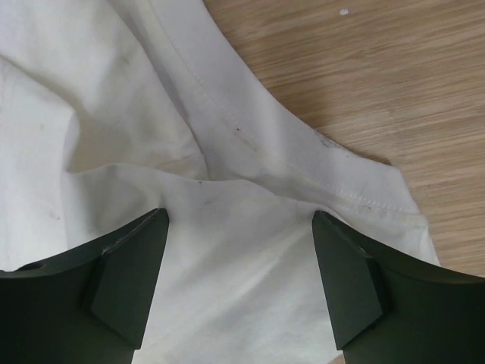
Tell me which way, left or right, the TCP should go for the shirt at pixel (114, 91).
left
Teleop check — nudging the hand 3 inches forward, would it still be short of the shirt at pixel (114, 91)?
no
